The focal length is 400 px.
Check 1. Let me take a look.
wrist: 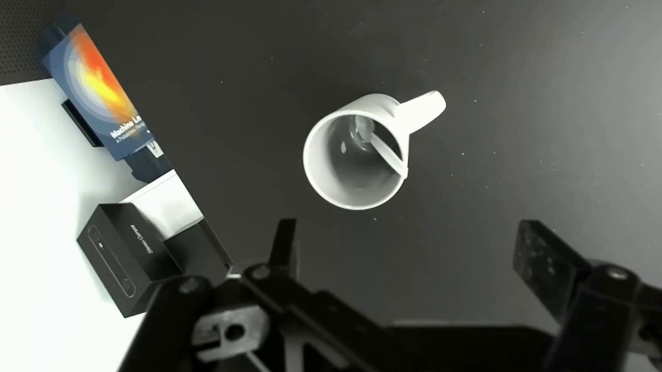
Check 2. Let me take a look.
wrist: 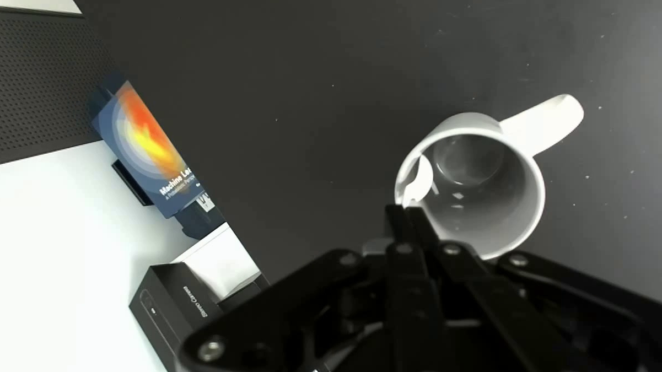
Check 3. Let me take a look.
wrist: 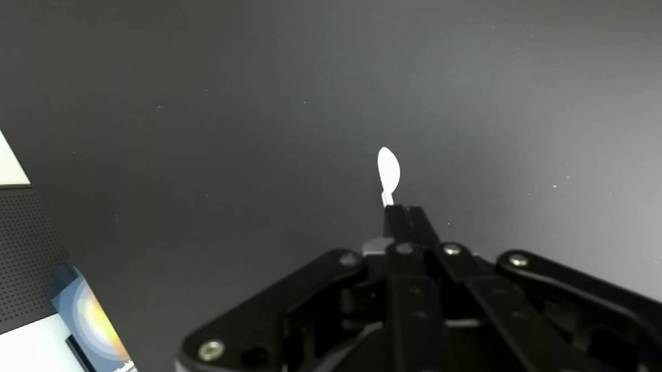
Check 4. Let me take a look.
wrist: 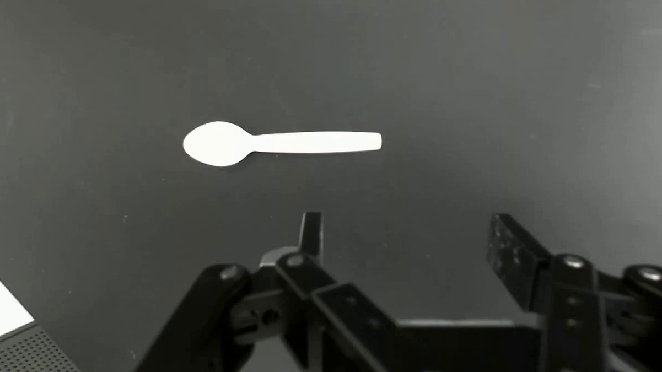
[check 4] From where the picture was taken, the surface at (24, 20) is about 14 inches away.
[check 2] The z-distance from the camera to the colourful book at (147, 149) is 30 inches.
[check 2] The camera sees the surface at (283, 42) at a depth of 15 inches.
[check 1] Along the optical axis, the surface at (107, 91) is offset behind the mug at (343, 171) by 16 inches.
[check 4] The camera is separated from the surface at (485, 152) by 9 inches.
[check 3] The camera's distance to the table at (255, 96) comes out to 17 inches.
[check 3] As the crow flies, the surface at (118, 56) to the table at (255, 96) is 7 inches.
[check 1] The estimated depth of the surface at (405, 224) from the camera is 19 inches.
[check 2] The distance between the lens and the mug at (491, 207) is 12 inches.
